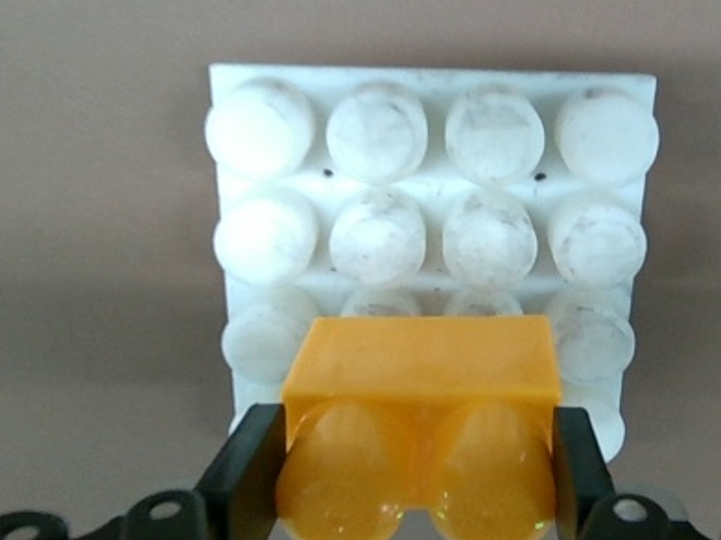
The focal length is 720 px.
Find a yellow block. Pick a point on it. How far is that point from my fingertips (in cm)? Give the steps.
Where the fingertips would meet: at (418, 442), depth ≈ 16.4 cm
Yellow block: at (410, 411), depth ≈ 15.4 cm
Forward = object depth - fingertip depth = 15.4 - 16.4 = -1.0 cm
Right of the fingertips ≈ -0.1 cm
Down from the fingertips ≈ -1.0 cm
Distance = √(forward² + right² + down²) = √((-1.0)² + (-0.1)² + (-1.0)²) = 1.4 cm
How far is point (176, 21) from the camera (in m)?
0.205
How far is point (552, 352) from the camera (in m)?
0.171
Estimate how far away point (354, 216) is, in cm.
20.3
